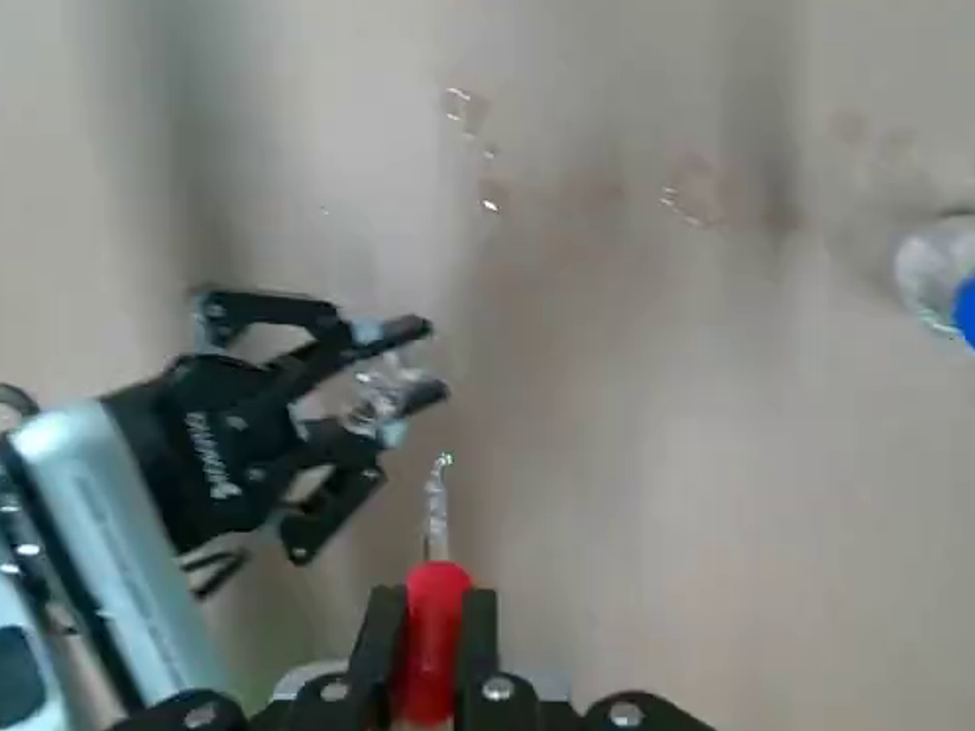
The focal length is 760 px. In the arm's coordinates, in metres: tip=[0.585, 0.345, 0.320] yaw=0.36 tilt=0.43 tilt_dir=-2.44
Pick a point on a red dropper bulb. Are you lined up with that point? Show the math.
Red dropper bulb: pixel (427, 641)
Going straight down, the gripper lands at: (683, 323)
Offset right in the image: about 0.004 m
Offset up in the image: about 0.006 m (as if seen from straight overhead; perspective puts the point's pixel below the landing spot)
Image right, in the arm's axes = (cos(yaw), sin(yaw)) = (cos(0.36), sin(0.36)) = (0.936, 0.352)
Image up, in the arm's axes = (-sin(yaw), cos(yaw)) = (-0.352, 0.936)
Move = offset right * image right + offset up * image up = 0.004 * (0.936, 0.352) + 0.006 * (-0.352, 0.936) = (0.002, 0.007) m
Target = tip + move = (0.585, 0.345) + (0.002, 0.007) = (0.587, 0.352) m
Distance to move = sqrt(0.002^2 + 0.007^2) = 0.007 m
Lined up (within 0.02 m)? 0.007 < 0.02, so yes
